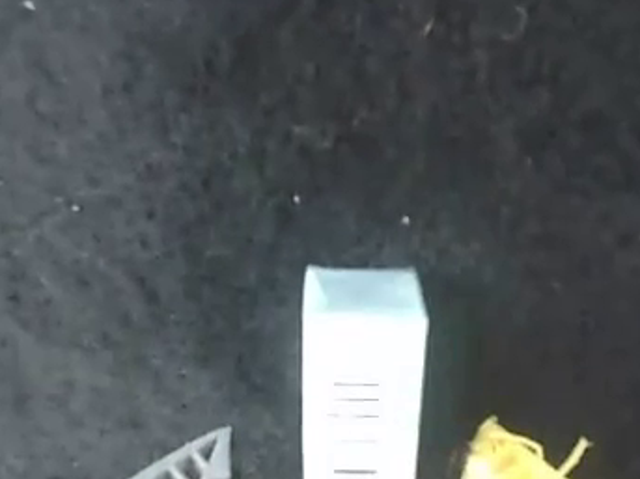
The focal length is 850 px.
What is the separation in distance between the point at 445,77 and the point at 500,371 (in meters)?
0.049

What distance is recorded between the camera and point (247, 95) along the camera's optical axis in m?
0.119

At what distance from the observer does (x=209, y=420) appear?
0.140 metres

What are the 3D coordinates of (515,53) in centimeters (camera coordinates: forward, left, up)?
(11.8, -2.7, 2.5)

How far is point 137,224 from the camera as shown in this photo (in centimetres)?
12.6

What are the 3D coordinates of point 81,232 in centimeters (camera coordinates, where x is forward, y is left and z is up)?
(12.6, 3.6, 0.1)

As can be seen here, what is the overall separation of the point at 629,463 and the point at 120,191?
3.77 inches

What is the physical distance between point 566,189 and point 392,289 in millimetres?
29

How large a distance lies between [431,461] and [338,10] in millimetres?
76

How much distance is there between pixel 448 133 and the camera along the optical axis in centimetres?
12.2

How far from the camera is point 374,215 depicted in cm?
12.6

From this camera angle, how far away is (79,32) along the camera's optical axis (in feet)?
0.376

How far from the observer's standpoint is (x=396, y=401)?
0.388ft

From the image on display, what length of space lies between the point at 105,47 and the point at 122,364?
5.1cm

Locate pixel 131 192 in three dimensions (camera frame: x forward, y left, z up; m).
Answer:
(0.124, 0.028, 0.007)

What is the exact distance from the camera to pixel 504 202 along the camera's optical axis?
126mm

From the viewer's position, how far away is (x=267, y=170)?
0.403 feet

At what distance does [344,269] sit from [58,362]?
4.9cm
